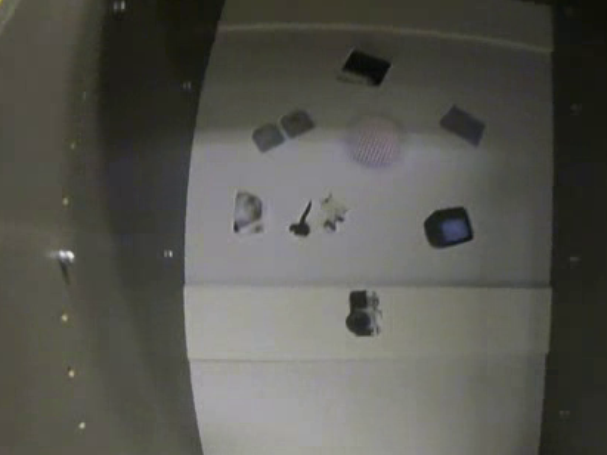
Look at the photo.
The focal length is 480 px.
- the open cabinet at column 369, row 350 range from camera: 43.2cm
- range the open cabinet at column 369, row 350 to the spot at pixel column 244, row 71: 34.8cm
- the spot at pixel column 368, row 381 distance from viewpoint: 43.0cm
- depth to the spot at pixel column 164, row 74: 36.9cm
